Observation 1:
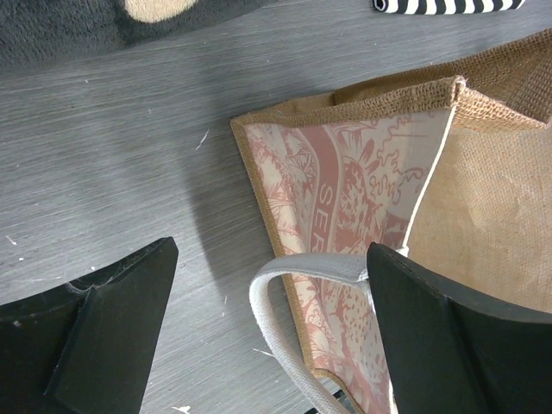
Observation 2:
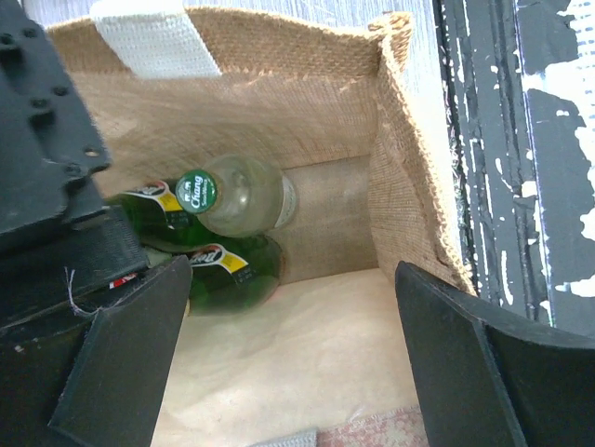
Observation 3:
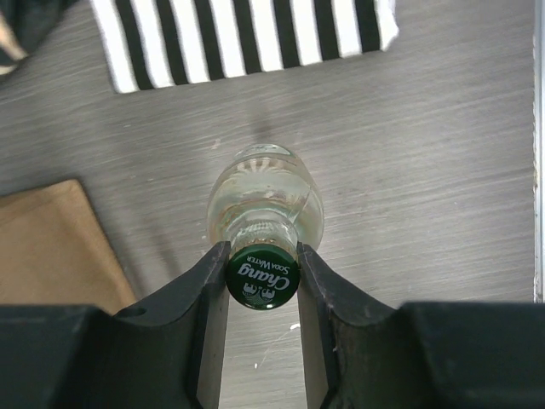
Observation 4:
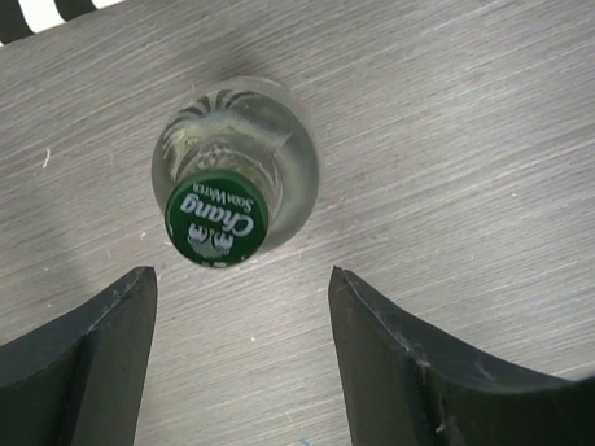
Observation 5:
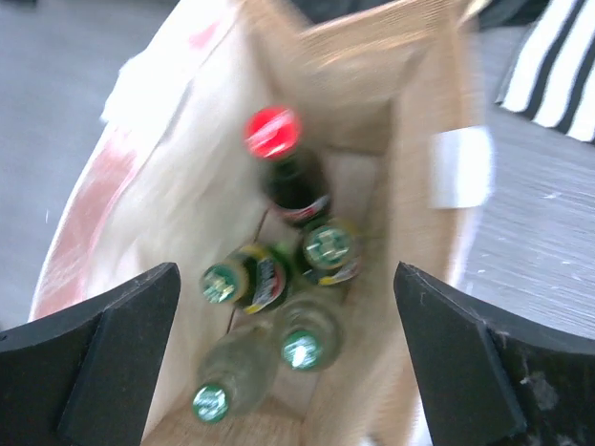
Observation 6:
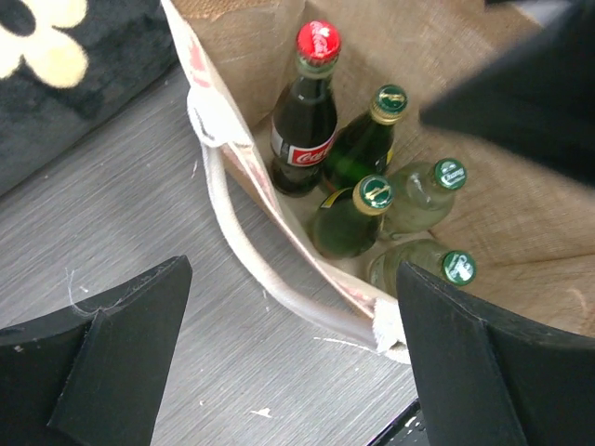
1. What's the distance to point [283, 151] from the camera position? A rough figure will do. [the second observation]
Roughly 12 inches
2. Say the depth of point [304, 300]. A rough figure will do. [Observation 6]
Roughly 11 inches
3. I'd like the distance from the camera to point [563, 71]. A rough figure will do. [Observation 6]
Roughly 4 inches
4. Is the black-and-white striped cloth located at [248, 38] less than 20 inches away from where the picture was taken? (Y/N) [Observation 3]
Y
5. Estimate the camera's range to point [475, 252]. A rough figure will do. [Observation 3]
Roughly 15 inches
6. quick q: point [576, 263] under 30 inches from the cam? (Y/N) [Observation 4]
Y
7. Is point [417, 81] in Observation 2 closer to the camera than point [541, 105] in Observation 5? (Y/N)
Y
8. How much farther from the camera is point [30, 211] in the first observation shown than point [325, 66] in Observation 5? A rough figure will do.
3 inches
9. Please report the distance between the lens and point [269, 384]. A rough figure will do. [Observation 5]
Roughly 13 inches
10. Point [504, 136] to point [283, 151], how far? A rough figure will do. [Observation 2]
Roughly 8 inches
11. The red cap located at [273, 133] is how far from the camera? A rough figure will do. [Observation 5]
Roughly 7 inches
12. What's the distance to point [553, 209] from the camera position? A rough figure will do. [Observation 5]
Roughly 16 inches
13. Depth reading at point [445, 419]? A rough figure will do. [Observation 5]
Roughly 4 inches
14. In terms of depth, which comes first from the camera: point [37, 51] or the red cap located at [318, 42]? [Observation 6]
The red cap located at [318, 42]
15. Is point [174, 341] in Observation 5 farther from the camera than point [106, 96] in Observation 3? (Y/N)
N
